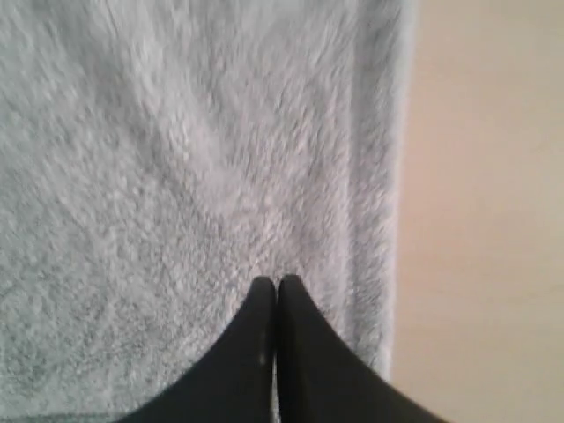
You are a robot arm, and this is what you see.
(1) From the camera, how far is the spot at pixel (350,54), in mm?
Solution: About 181 millimetres.
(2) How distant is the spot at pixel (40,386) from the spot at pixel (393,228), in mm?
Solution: That's roughly 161 millimetres.
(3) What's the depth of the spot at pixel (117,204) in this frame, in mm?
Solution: Estimated at 175 millimetres.
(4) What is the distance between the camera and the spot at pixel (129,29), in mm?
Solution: Maybe 168 millimetres.
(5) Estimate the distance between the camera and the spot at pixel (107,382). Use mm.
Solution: Depth: 183 millimetres.
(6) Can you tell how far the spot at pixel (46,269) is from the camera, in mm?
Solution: Roughly 173 millimetres from the viewpoint.
